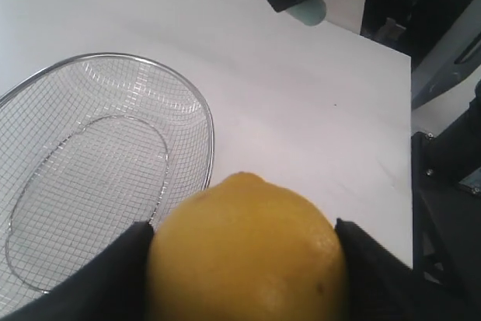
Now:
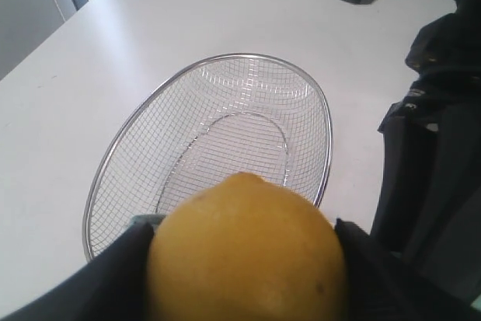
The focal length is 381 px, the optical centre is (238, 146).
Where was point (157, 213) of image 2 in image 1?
[11, 219]
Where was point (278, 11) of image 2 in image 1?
[173, 14]
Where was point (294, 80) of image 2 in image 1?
[183, 93]
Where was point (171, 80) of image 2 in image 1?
[47, 70]
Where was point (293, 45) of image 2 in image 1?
[184, 53]
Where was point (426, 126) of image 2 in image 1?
moved
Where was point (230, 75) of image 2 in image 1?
[117, 74]
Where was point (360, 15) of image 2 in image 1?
[249, 38]
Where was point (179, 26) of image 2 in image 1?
[61, 5]
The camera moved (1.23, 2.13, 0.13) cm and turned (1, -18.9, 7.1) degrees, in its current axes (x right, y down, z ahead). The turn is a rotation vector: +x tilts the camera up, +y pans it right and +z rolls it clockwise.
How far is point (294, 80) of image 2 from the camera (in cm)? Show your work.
Same point in image 1: (183, 93)
Lens distortion: small
Corrected for the turn = (183, 93) rotated by (-1, 18.9, -7.1) degrees = (304, 99)
Parallax in y = 99 - 80 = 19 px
Pixels from centre = 99 - 146 = -47 px
Depth = (focal length * move down - pixels from centre * move ahead) / parallax = (381 * 2.13 - (-47) * 0.13) / 19 = (811.53 - (-6.11)) / 19 = 817.64 / 19 = 43.0 cm
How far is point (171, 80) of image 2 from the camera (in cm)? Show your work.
Same point in image 1: (47, 70)
Lens distortion: small
Corrected for the turn = (47, 70) rotated by (-1, 18.9, -7.1) degrees = (180, 99)
Parallax in y = 99 - 80 = 19 px
Pixels from centre = 99 - 146 = -47 px
Depth = (focal length * move down - pixels from centre * move ahead) / parallax = (381 * 2.13 - (-47) * 0.13) / 19 = (811.53 - (-6.11)) / 19 = 817.64 / 19 = 43.0 cm
